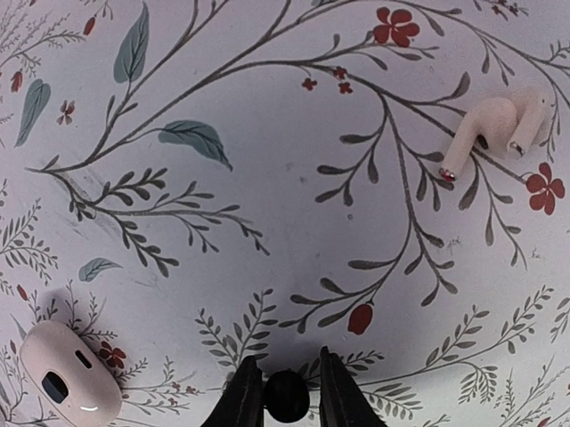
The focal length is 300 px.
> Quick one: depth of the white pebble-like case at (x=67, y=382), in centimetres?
8.4 centimetres
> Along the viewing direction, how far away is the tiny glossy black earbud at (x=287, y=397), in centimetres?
9.0 centimetres
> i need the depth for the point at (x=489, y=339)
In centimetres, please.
8.7 centimetres
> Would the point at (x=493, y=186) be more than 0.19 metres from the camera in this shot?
nope
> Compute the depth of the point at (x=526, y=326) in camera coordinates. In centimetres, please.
8.4 centimetres
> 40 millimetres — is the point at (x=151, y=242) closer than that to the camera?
nope
